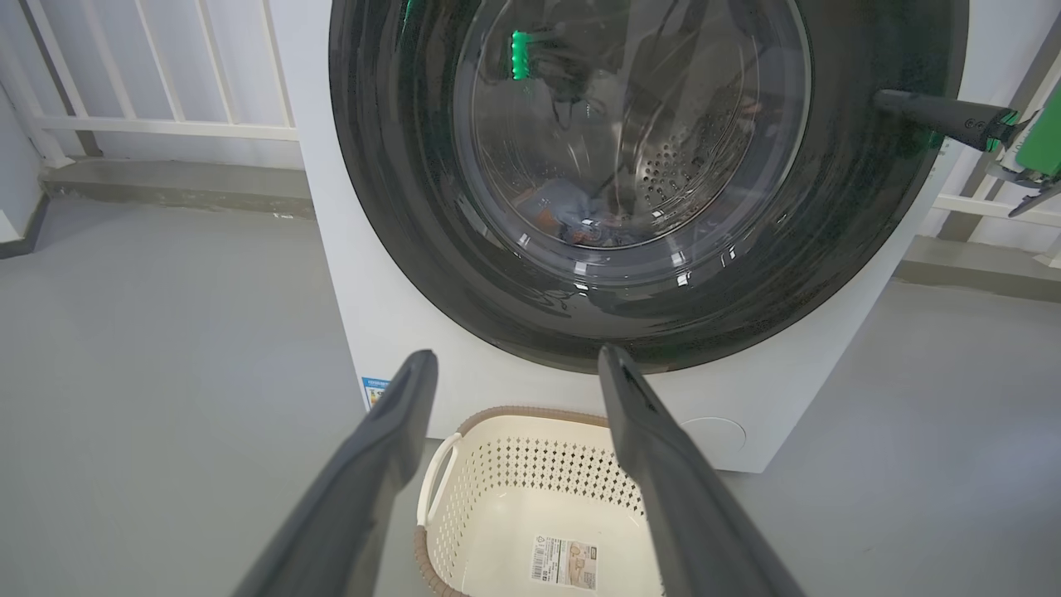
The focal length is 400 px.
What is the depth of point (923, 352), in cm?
84.3
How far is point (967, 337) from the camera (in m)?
0.90
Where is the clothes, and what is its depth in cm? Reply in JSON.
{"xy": [571, 220], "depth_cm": 40.1}
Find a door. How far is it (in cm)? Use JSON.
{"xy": [399, 207], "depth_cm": 35.5}
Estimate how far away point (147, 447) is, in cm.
55.3
